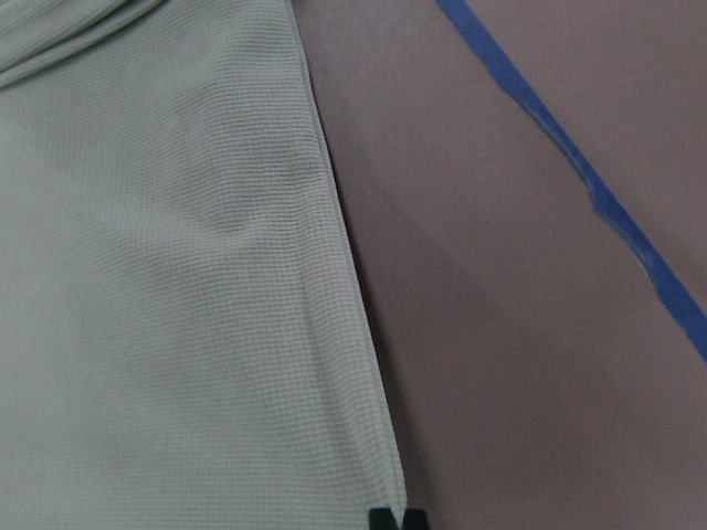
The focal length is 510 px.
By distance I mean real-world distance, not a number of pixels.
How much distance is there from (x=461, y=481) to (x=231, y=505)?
95 millimetres

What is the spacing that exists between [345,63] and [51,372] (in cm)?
20.0

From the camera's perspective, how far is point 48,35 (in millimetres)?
253

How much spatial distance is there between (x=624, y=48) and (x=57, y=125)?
25.8 centimetres

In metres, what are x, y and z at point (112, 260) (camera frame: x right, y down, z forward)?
(-0.114, -0.002, 0.239)

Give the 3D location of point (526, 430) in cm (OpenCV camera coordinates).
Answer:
(6.8, 6.6, 20.3)

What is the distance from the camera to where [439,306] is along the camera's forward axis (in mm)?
212

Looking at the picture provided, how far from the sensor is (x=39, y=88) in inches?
9.97

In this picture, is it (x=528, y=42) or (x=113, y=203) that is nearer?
(x=528, y=42)

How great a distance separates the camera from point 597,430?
7.81 inches

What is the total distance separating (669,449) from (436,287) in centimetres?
10.7

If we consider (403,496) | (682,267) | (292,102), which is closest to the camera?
(403,496)

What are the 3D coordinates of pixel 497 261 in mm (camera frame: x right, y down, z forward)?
(58, -1, 209)

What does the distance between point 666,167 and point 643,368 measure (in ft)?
0.257

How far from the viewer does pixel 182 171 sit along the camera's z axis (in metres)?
0.236

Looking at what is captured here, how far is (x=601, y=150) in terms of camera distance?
0.203 metres

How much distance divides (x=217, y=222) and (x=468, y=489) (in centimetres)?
15.6

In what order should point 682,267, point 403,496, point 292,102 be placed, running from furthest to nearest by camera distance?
point 292,102 → point 682,267 → point 403,496

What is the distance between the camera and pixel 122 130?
0.244m

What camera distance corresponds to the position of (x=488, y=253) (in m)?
0.209

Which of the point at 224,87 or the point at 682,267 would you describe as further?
the point at 224,87

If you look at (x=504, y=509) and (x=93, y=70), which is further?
(x=93, y=70)

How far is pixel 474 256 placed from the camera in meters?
0.210
